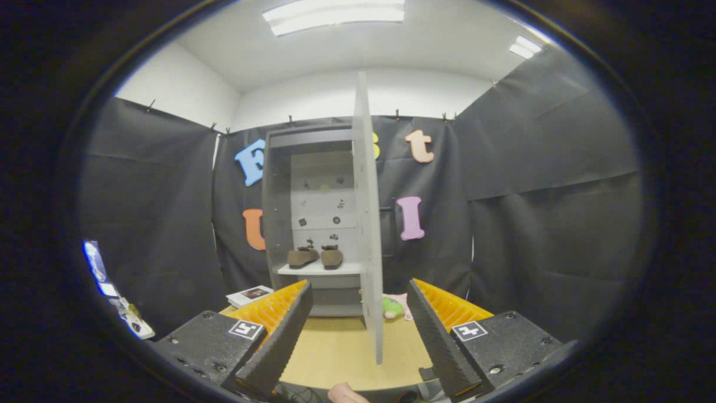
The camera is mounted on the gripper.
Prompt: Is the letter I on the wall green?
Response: No, the letter I is light purple.

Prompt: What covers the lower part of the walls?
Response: Black fabric or sheeting

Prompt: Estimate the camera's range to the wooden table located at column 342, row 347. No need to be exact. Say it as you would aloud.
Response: Fifty-three centimetres.

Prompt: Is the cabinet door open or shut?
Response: The cabinet door is open.

